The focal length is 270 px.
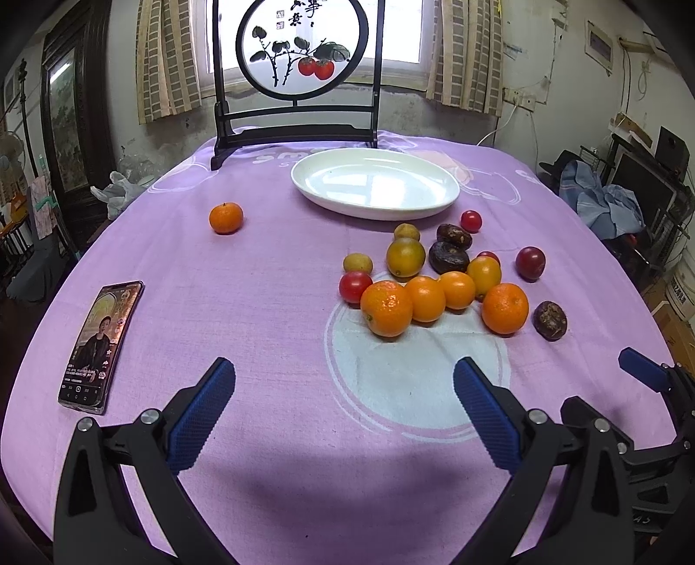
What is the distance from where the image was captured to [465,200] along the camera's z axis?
0.390 meters

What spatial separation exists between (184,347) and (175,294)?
70 mm

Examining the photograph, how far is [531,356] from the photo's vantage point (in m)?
0.192

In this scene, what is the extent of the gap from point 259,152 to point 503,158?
62.0cm

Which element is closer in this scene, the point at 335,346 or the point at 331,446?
the point at 331,446

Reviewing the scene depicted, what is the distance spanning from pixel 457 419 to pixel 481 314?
98 millimetres

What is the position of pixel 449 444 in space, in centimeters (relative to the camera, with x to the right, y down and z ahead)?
(7.1, 10.6, 14.6)

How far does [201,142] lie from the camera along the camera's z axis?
3.386ft

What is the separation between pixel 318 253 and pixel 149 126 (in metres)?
1.420

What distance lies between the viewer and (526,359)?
0.191 meters

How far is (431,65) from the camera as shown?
722 millimetres

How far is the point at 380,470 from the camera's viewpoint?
0.451 feet

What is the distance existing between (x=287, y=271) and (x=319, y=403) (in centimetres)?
13.7

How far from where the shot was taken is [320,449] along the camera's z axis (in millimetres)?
147

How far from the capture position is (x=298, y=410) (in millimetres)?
166

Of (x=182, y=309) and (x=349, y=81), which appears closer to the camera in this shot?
(x=182, y=309)

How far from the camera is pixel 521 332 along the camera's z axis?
211 millimetres

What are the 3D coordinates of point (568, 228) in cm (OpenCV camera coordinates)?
(41.6, -10.7, 35.3)

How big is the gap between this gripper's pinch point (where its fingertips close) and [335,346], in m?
0.075

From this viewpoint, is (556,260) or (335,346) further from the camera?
(556,260)

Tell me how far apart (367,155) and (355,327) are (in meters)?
0.371

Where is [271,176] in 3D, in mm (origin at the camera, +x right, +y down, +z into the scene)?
(-125, -190, 424)

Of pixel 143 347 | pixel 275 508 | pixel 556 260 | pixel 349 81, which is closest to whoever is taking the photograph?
pixel 275 508

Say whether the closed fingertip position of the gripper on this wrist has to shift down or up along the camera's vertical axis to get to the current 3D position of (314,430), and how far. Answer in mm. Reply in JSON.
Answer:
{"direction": "down", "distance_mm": 60}

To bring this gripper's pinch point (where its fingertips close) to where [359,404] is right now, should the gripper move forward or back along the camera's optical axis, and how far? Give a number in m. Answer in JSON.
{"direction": "forward", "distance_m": 0.040}

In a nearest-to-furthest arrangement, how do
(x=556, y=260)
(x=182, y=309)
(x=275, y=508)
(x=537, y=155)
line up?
(x=275, y=508) < (x=182, y=309) < (x=556, y=260) < (x=537, y=155)

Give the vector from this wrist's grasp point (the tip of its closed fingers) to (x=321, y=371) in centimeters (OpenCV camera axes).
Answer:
(-1.6, 2.8, 5.7)
